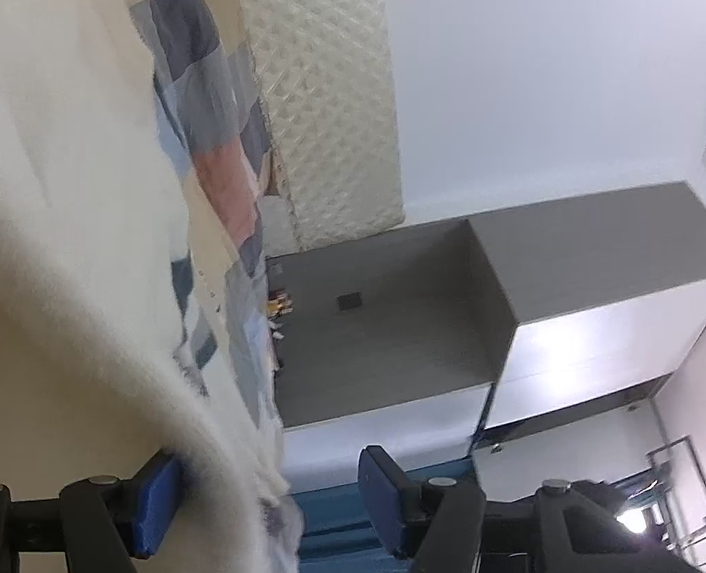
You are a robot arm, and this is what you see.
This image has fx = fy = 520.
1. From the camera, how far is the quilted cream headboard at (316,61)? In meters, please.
approx. 1.235 meters
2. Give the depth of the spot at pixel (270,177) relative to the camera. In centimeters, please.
approx. 140.9 centimeters
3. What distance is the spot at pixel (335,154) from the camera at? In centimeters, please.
approx. 146.0 centimeters
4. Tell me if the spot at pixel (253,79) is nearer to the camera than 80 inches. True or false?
true
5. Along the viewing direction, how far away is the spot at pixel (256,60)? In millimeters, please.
approx. 1174 millimeters
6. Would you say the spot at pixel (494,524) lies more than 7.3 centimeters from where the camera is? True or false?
true
